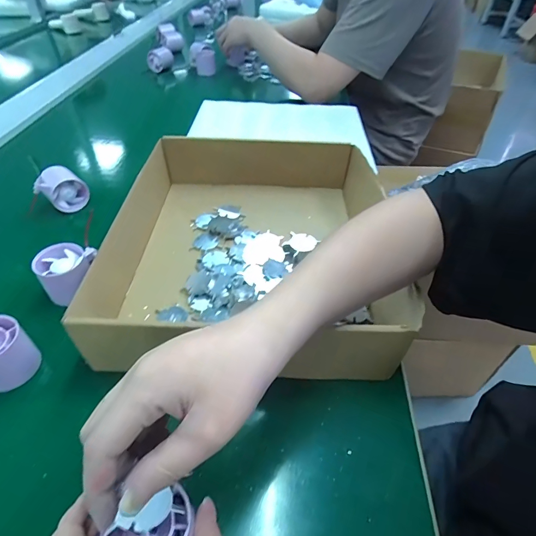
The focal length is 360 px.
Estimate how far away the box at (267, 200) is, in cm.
43.7
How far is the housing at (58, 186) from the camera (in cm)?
54.6
